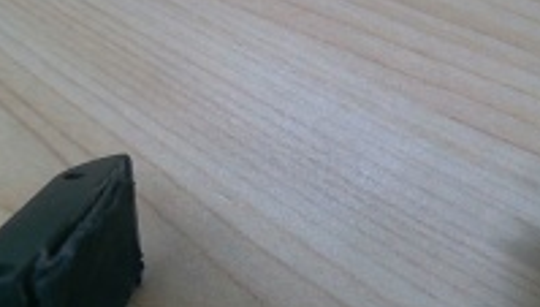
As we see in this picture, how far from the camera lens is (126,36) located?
0.424 ft

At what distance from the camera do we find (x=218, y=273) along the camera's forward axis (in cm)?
10.3

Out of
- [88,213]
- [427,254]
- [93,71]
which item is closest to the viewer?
[88,213]

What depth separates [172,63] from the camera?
0.410ft

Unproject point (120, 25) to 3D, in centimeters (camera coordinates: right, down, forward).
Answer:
(-3.2, -2.8, 13.1)

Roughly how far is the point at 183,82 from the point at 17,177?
0.119 feet

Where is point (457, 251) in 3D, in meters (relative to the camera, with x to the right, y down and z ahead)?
(0.033, 0.017, 0.102)

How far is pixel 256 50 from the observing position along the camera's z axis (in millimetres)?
127

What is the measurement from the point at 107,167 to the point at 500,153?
2.90 inches

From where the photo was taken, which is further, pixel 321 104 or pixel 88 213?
pixel 321 104

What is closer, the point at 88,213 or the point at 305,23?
the point at 88,213

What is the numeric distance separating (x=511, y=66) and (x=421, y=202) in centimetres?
3.8

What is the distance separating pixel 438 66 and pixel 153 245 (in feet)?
0.22

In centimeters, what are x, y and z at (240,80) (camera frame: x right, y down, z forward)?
(-0.6, -1.5, 12.3)

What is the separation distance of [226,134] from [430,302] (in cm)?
4.9

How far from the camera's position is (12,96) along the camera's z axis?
123 mm

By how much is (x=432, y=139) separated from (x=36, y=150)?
0.08 m

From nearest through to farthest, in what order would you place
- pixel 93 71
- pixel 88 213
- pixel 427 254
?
pixel 88 213 < pixel 427 254 < pixel 93 71

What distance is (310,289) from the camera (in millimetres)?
101

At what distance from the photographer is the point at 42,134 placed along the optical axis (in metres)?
0.12

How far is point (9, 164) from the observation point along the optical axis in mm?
115

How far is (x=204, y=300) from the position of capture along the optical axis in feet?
0.34

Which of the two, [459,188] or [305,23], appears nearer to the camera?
[459,188]
